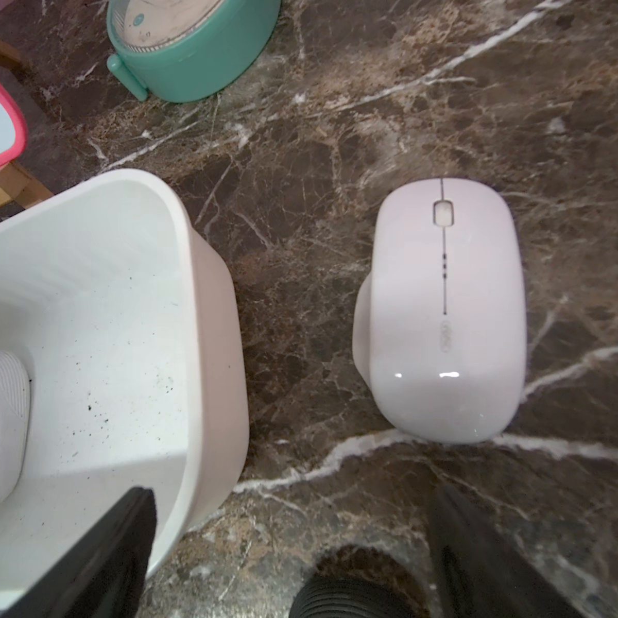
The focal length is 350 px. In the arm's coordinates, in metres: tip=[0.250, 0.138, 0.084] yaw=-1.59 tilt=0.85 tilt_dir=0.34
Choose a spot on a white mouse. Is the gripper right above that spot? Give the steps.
White mouse: pixel (441, 297)
Where the gripper would land: (345, 477)
Gap right in the image ≈ 0.048 m
Gap up in the image ≈ 0.065 m
Image right, in the arm's axes = (cos(yaw), sin(yaw)) = (cos(-1.59), sin(-1.59)) = (-0.019, -1.000)
Image up, in the arm's axes = (-sin(yaw), cos(yaw)) = (1.000, -0.019)
Move = gap right × image right + gap up × image up = 0.048 × (-0.019, -1.000) + 0.065 × (1.000, -0.019) = (0.064, -0.049) m
New position = tip + move = (0.250, 0.138) + (0.064, -0.049) = (0.314, 0.089) m
Length of the move = √(0.064² + (-0.049)²) = 0.081 m
Lined up (within 0.02 m)? 0.081 ≥ 0.02, so no
